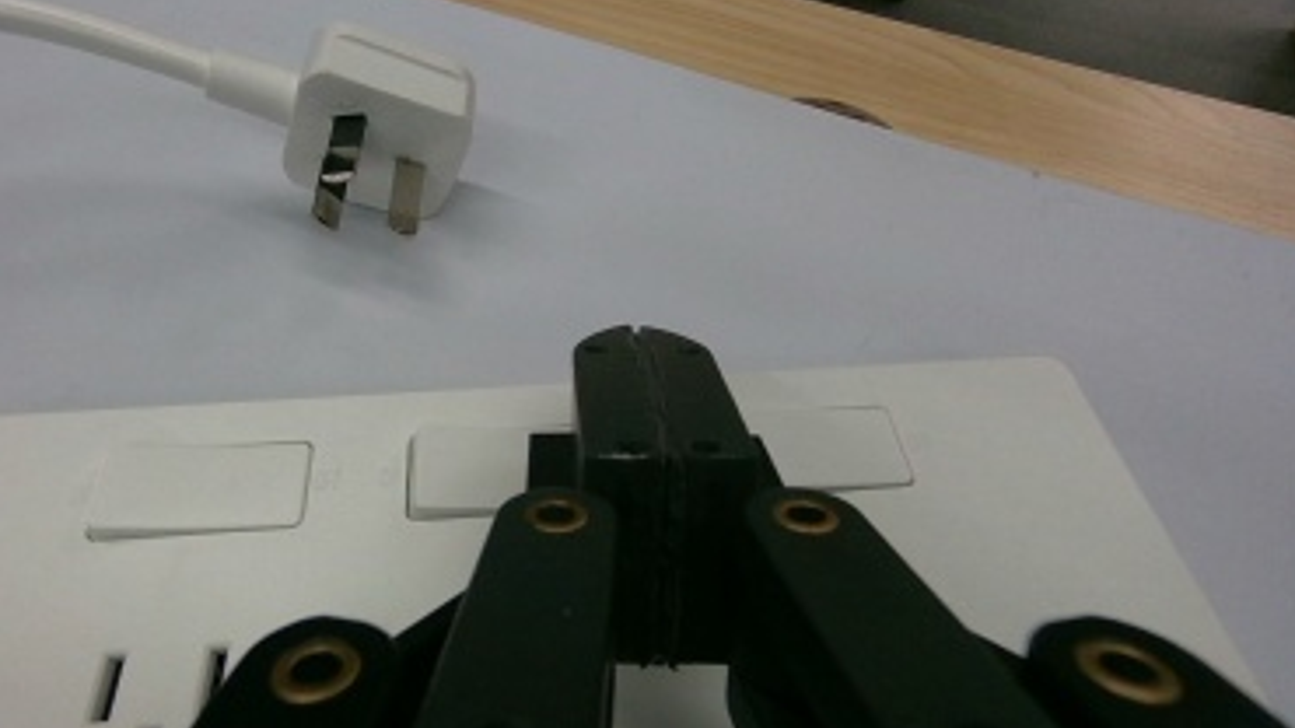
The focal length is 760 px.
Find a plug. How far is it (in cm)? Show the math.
Position in the image: (383, 106)
Opposite edges: (295, 110), (461, 166)
Apparent size = sqrt((461 - 295)**2 + (166 - 110)**2) = 175 px
Physical size ~ 3.5 cm
Distance from the camera = focal length * physical size / apparent size = 760 * 3.5 / 175 = 15.2 cm
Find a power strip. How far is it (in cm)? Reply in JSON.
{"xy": [71, 551], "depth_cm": 10.2}
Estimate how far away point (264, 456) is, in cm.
11.1
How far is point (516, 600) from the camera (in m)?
0.059
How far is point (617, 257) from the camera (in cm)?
17.3
